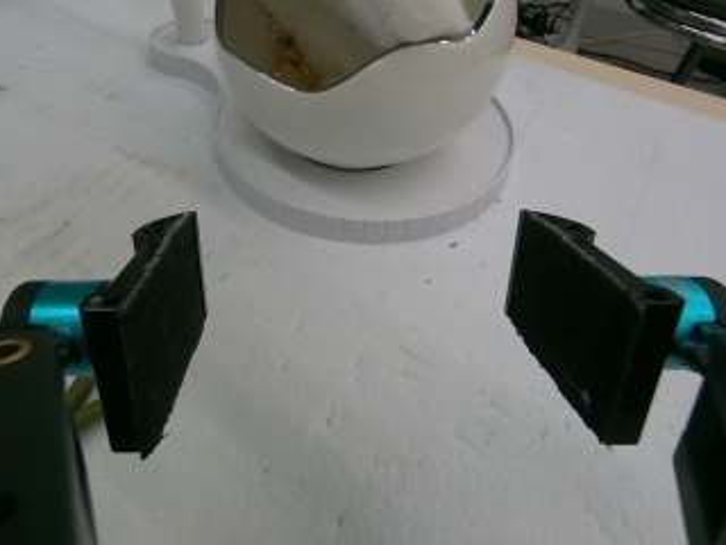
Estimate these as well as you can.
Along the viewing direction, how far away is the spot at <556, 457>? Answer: 180mm, roughly.
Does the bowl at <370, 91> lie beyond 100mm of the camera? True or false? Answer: true
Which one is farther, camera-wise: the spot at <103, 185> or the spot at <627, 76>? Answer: Probably the spot at <627, 76>.
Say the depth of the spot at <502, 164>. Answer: 267mm or so.
